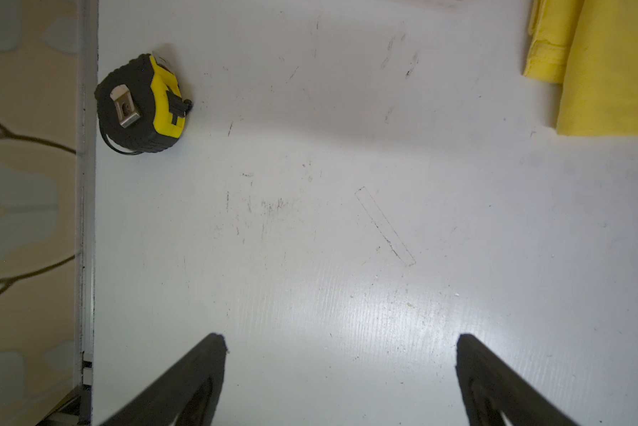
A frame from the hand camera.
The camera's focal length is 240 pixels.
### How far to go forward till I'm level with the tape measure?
Roughly 6.6 inches.

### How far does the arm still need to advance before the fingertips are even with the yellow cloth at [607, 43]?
Roughly 6.7 inches.

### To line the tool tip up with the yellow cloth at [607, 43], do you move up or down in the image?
Up.

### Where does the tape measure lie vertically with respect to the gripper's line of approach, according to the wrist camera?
Up by 2.7 inches.

